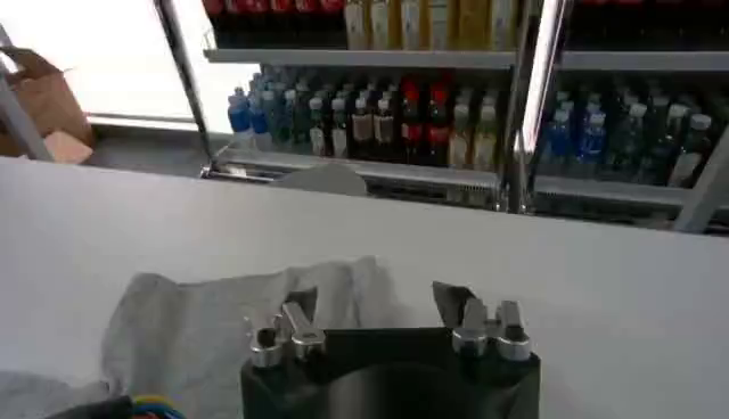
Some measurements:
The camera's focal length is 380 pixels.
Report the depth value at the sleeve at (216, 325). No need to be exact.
10 in
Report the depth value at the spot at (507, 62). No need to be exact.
36 in
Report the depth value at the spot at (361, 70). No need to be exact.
49 in
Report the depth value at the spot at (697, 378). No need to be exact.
8 in
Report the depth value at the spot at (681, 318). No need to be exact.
9 in
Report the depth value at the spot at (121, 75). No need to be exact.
84 in
